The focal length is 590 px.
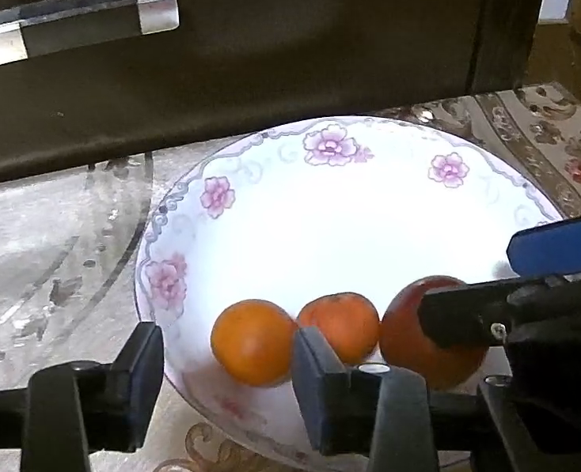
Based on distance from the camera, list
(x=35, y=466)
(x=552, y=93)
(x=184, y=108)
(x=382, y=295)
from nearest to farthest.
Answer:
(x=35, y=466), (x=382, y=295), (x=184, y=108), (x=552, y=93)

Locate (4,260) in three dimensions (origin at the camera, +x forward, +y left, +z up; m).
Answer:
(0.259, 0.137, -0.013)

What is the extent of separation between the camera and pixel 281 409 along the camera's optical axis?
202 millimetres

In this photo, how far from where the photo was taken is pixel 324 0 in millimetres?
281

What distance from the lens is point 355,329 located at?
0.207 m

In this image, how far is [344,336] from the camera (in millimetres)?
205

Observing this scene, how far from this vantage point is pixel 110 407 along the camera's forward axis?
0.336 feet

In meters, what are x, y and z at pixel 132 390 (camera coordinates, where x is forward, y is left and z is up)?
(0.108, 0.030, -0.030)

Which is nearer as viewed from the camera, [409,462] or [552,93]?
[409,462]

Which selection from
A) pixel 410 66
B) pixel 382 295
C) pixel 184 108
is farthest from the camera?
pixel 410 66

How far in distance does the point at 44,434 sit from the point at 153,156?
0.240 m

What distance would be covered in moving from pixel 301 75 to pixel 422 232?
0.354ft

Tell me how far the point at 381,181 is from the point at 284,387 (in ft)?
0.391

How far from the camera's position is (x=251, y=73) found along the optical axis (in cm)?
29.9

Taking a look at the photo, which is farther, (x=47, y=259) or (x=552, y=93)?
(x=552, y=93)

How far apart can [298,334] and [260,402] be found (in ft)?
0.219

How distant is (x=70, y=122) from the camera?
0.283 meters

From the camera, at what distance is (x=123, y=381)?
10.8 cm

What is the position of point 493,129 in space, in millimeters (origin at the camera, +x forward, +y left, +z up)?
(336, -123, 62)

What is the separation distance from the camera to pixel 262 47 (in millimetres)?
290

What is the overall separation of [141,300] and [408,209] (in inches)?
5.30

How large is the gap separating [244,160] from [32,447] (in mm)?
211

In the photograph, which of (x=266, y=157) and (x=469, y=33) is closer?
(x=266, y=157)
